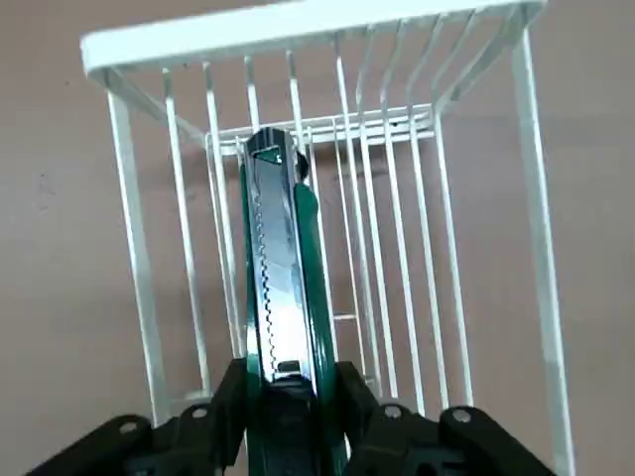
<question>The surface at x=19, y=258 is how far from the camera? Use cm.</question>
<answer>Depth: 32.8 centimetres.</answer>
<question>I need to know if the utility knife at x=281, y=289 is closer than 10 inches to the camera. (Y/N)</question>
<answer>Y.</answer>
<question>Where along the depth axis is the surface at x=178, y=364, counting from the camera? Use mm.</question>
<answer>325 millimetres or so.</answer>
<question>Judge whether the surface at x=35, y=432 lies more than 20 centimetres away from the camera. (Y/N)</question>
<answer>Y.</answer>
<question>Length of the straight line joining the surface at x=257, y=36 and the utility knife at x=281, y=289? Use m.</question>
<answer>0.092 metres or so.</answer>
